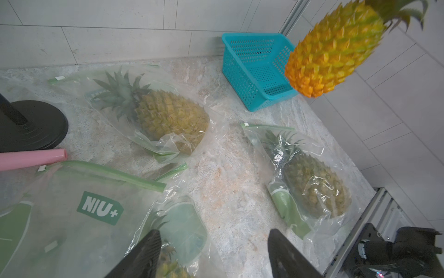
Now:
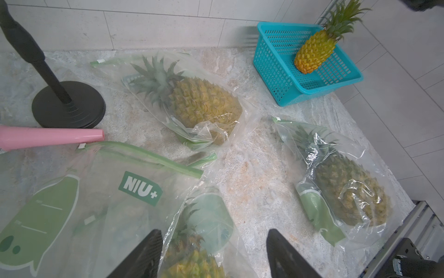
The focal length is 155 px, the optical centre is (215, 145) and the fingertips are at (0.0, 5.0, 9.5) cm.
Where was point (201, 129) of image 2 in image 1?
[166, 141]
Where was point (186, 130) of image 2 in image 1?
[152, 143]
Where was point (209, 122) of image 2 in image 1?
[174, 134]
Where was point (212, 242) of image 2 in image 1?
[185, 253]
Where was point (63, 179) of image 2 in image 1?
[16, 206]
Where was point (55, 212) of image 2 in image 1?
[6, 243]
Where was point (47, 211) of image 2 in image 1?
out of view
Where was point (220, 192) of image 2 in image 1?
[193, 201]
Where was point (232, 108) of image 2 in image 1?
[198, 118]
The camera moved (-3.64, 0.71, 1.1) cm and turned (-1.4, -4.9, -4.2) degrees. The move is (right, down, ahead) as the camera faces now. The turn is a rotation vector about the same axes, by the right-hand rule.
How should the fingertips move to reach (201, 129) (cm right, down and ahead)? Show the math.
In image 1: (166, 141)
Lens distortion: small
Without the rotation = (166, 141) rotated by (1.4, 4.9, 4.2) degrees = (181, 134)
Parallax in x = 181 - 201 = -20 px
Pixels from centre = 181 - 215 = -34 px
Depth = (focal length · move right - pixels from centre · move ahead) / parallax = (155 · (-3.64) - (-34) · 1.1) / (-20) = (-564.2 - (-37.4)) / (-20) = -526.8 / (-20) = 26.3 cm
Right of the camera ≈ -2.5 cm
Down from the camera ≈ -2.5 cm
Offset = (right, down, depth) - fingertips = (-2.5, -2.5, 26.3) - (0.0, 5.0, 9.5) = (-2.5, -7.5, 16.8) cm
Between the fingers? no
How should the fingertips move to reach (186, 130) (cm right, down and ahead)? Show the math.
In image 1: (152, 143)
Lens distortion: small
Without the rotation = (152, 143) rotated by (1.4, 4.9, 4.2) degrees = (167, 135)
Parallax in x = 167 - 186 = -19 px
Pixels from centre = 167 - 215 = -48 px
Depth = (focal length · move right - pixels from centre · move ahead) / parallax = (155 · (-3.64) - (-48) · 1.1) / (-19) = (-564.2 - (-52.8)) / (-19) = -511.4 / (-19) = 26.9 cm
Right of the camera = (x - centre x) · depth / focal length = (186 - 215) · 26.9 / 155 = -5.0 cm
Down from the camera = (y - centre y) · depth / focal length = (130 - 145) · 26.9 / 155 = -2.6 cm
Offset = (right, down, depth) - fingertips = (-5.0, -2.6, 26.9) - (0.0, 5.0, 9.5) = (-5.0, -7.6, 17.4) cm
Between the fingers? no
